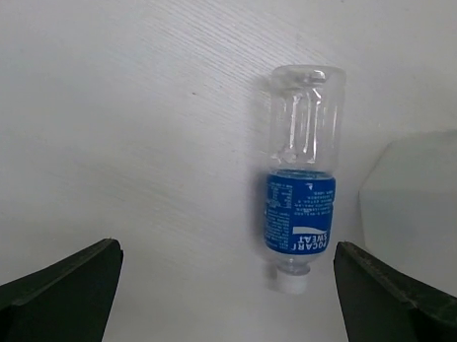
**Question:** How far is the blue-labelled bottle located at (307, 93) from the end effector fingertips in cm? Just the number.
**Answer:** 27.1

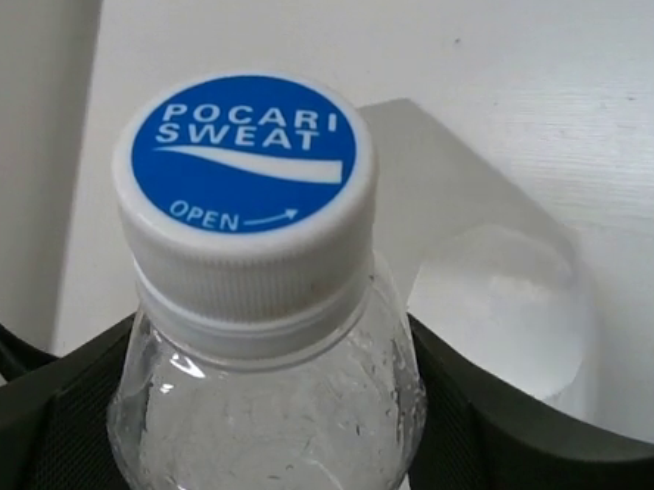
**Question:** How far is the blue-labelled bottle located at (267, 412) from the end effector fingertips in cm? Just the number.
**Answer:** 5.1

